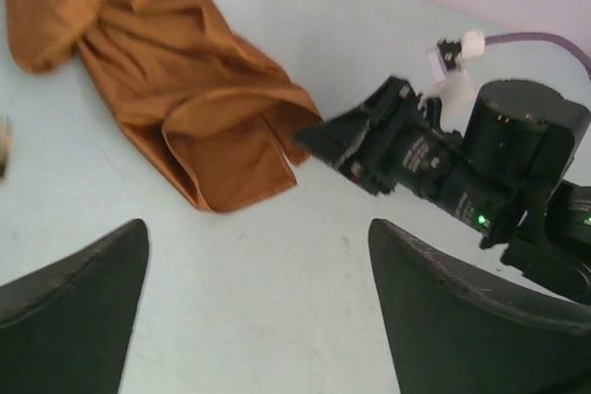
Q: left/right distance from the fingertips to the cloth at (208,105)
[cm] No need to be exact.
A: left by 5
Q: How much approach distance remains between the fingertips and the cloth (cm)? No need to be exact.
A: 25
